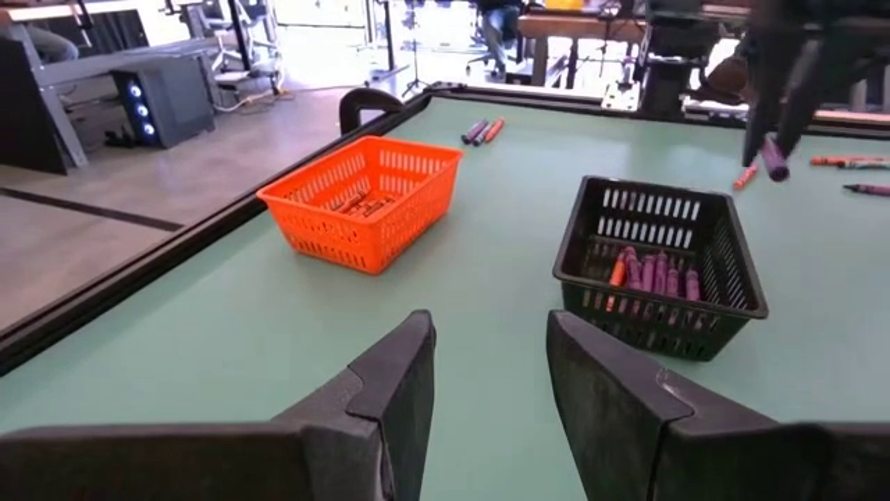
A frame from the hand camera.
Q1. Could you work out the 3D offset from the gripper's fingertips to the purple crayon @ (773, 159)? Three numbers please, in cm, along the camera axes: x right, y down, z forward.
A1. (19.7, -7.9, 17.4)

